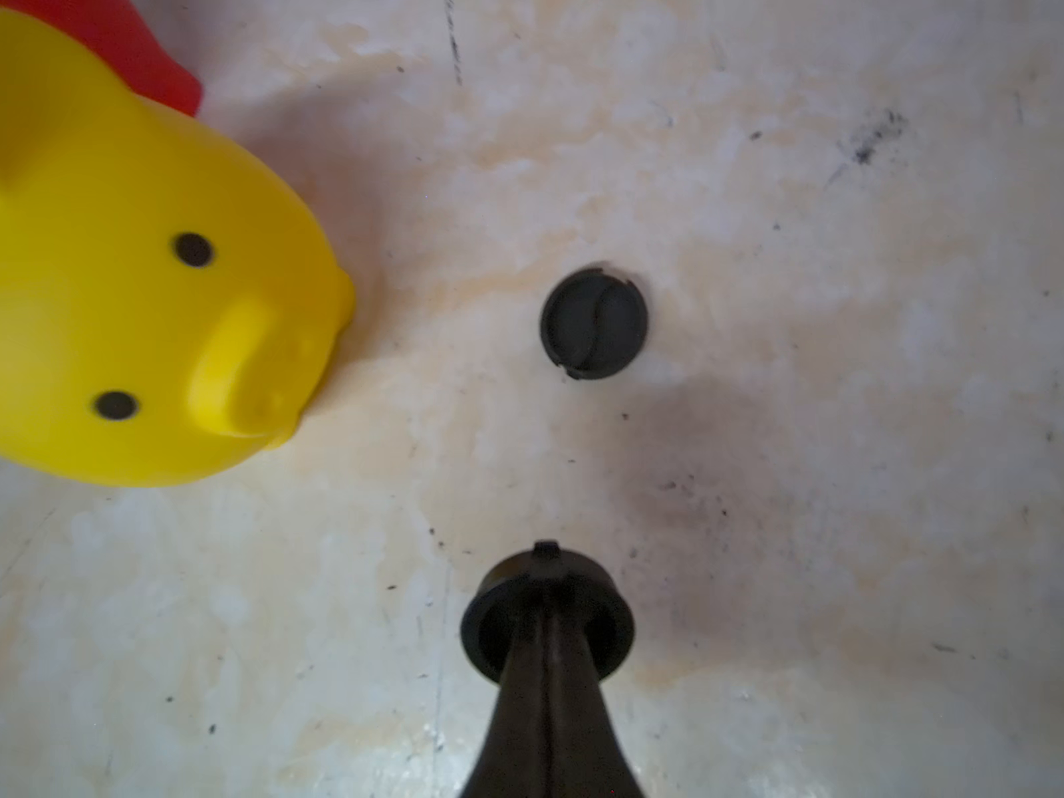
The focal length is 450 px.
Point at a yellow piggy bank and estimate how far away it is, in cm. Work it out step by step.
Location: (129, 292)
Edge pixels: (52, 473), (152, 102)
Apparent size = √((152 − 52)² + (473 − 102)²) = 384 px
Actual size ≈ 8.6 cm
Distance from the camera = focal length × actual size / apparent size = 450 × 8.6 / 384 = 10.1 cm
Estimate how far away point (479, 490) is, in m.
0.15
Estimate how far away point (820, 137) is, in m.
0.15
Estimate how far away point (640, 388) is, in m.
0.15
